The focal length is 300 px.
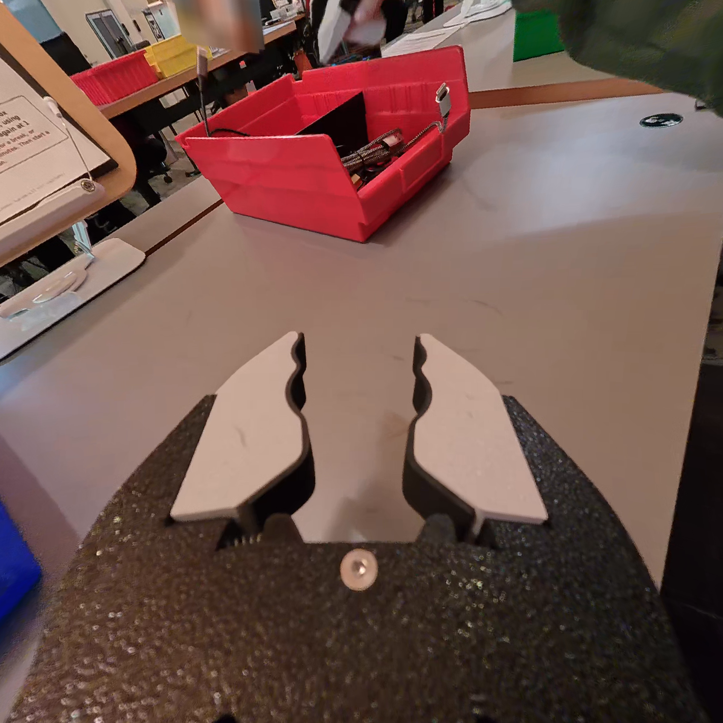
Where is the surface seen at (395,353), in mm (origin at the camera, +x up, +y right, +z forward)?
(6, 26, 225)

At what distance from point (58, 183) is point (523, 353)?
0.478 m

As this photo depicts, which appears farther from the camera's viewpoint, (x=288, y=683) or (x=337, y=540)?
(x=337, y=540)

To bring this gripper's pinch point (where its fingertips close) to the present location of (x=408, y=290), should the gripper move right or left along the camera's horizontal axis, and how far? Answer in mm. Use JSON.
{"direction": "right", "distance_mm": 41}

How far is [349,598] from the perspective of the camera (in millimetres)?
46

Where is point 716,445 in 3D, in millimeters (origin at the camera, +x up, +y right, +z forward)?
(-50, 212, 181)

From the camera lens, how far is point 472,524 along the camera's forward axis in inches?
2.49

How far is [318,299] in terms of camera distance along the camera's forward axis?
0.285 m

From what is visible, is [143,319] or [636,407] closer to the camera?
[636,407]

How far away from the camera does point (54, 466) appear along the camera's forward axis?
238 mm

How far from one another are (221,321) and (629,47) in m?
0.393

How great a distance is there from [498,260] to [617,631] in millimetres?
260

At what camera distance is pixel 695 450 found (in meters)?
0.185

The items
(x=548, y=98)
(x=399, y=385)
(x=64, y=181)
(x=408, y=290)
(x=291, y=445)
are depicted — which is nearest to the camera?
(x=291, y=445)

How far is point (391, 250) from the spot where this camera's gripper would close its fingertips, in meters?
0.192

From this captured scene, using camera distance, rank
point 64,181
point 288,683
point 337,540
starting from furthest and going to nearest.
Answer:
point 64,181, point 337,540, point 288,683

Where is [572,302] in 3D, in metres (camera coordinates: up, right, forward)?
(0.042, 0.149, 0.214)

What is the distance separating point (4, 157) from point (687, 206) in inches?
24.38

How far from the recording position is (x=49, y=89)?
1.056ft

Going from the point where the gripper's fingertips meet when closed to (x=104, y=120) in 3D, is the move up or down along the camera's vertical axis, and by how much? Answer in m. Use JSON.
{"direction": "up", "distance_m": 0.267}

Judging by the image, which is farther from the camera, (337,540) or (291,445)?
(337,540)

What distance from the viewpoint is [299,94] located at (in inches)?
18.25

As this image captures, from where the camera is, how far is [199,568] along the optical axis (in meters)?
0.049

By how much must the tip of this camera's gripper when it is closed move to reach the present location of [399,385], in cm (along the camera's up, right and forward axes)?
(-2.7, 2.6, 6.5)

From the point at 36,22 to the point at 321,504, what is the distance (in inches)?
297.74

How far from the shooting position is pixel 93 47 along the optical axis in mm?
4257

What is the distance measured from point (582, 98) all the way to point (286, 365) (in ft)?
1.895
